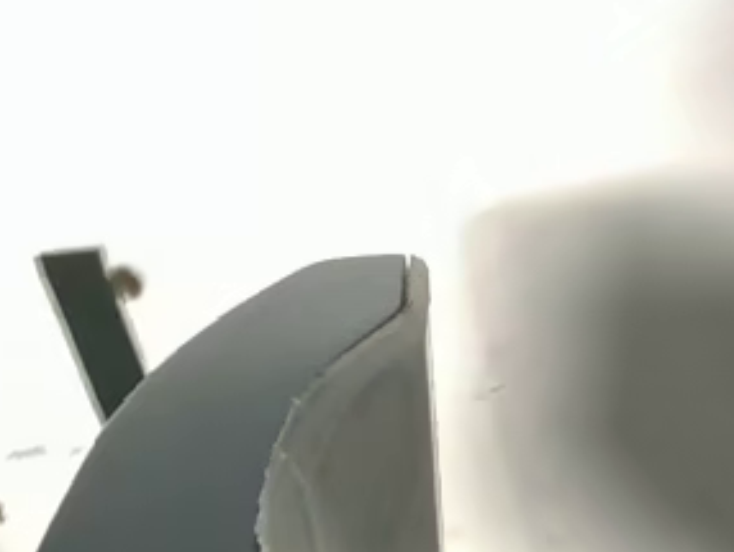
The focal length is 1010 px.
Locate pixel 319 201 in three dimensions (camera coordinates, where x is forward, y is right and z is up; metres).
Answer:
(0.223, -0.010, 0.016)

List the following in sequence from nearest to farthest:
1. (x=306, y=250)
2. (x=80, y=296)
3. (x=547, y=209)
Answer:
1. (x=547, y=209)
2. (x=306, y=250)
3. (x=80, y=296)

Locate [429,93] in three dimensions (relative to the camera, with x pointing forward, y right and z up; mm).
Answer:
(205, 13, 36)

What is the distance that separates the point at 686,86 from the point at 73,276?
0.498ft

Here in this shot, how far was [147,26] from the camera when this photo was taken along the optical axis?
0.219 metres

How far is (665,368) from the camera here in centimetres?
21.2

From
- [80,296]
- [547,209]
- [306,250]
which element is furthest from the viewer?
[80,296]

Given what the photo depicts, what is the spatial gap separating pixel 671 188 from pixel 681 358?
0.038 meters

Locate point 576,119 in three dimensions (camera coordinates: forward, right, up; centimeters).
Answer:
(19.8, 4.1, 3.0)

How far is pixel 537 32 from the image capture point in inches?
7.62

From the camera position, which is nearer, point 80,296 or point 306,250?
point 306,250

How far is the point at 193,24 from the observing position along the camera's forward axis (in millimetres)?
216

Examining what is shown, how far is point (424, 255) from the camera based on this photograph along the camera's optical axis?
0.219 metres

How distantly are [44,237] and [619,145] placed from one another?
0.460ft

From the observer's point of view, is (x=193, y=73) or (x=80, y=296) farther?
(x=80, y=296)

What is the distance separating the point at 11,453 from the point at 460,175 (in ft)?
0.521

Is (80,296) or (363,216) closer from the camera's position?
(363,216)

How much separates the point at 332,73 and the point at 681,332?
0.296 feet

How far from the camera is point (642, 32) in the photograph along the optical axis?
0.187 metres

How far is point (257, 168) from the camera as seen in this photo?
0.736 ft

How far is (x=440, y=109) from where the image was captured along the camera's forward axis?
0.206 meters

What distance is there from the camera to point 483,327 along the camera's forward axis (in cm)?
22.2
